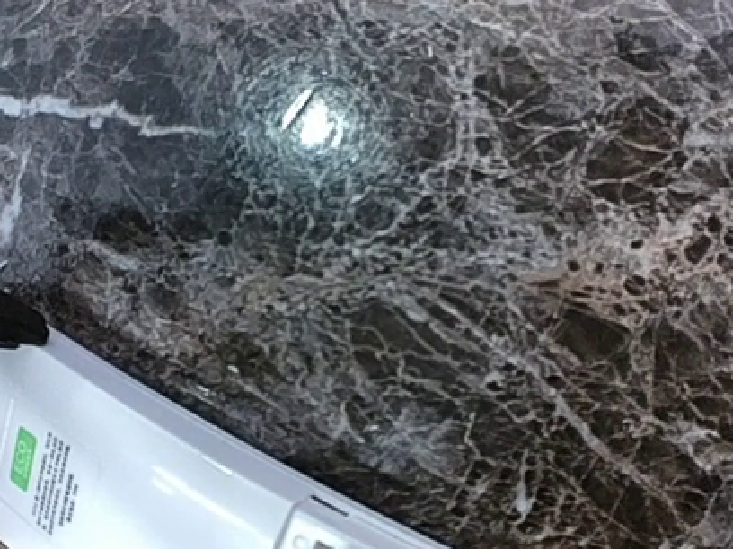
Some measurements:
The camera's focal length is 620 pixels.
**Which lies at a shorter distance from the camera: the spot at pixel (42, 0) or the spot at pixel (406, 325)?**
spot at pixel (406, 325)

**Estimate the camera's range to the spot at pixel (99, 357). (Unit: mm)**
137

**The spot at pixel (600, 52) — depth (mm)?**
110

